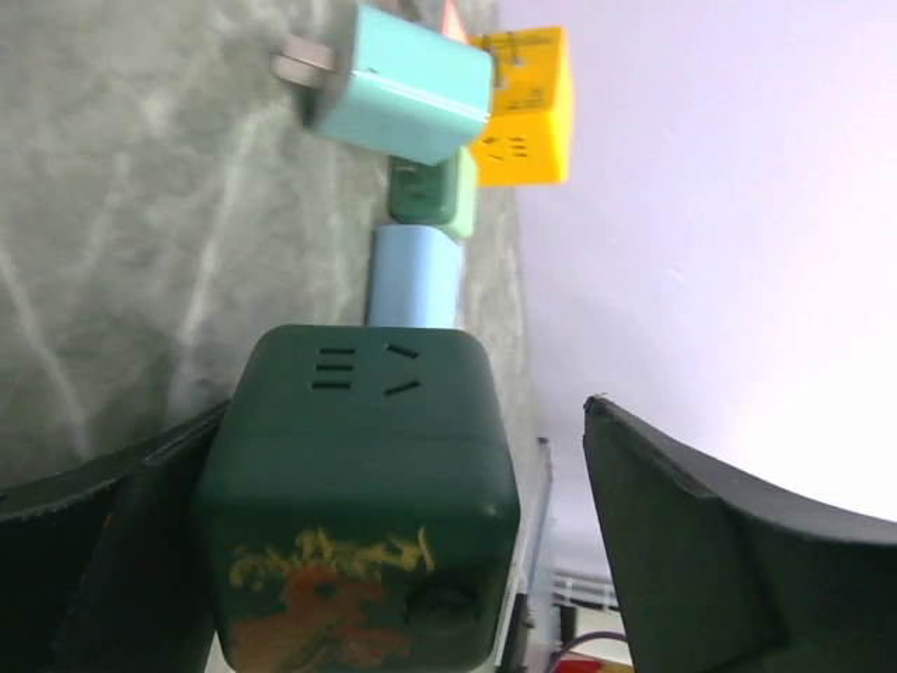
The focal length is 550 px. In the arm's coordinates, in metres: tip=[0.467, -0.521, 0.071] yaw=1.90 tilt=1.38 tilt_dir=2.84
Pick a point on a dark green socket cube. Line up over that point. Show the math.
Dark green socket cube: at (356, 508)
Spot straight below the gripper: (282, 399)
Error right in the image ≈ -0.066 m (measured in the arm's xy plane; from this camera angle, the point appears right of the landing spot)
Error up in the image ≈ -0.009 m
Image right, in the arm's axes = (cos(yaw), sin(yaw)) = (cos(1.90), sin(1.90)) = (-0.323, 0.946)
Image up, in the arm's axes = (-sin(yaw), cos(yaw)) = (-0.946, -0.323)
Move = error right · image right + error up · image up = -0.066 · (-0.323, 0.946) + (-0.009) · (-0.946, -0.323) = (0.030, -0.060) m
Goal = tip + move = (0.467, -0.521) + (0.030, -0.060) = (0.497, -0.581) m
Length of the move = √(0.030² + (-0.060)²) = 0.067 m
Lined up to begin with (within 0.02 m)? 0.067 ≥ 0.02, so no
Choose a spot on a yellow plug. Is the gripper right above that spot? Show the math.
Yellow plug: at (522, 147)
Spot straight below the gripper: (282, 399)
Error right in the image ≈ 0.145 m
Error up in the image ≈ 0.125 m
Image right, in the arm's axes = (cos(yaw), sin(yaw)) = (cos(1.90), sin(1.90)) = (-0.323, 0.946)
Image up, in the arm's axes = (-sin(yaw), cos(yaw)) = (-0.946, -0.323)
Move = error right · image right + error up · image up = 0.145 · (-0.323, 0.946) + 0.125 · (-0.946, -0.323) = (-0.165, 0.097) m
Goal = tip + move = (0.467, -0.521) + (-0.165, 0.097) = (0.302, -0.424) m
Length of the move = √((-0.165)² + 0.097²) = 0.191 m
Lined up (within 0.02 m)? 0.191 ≥ 0.02, so no
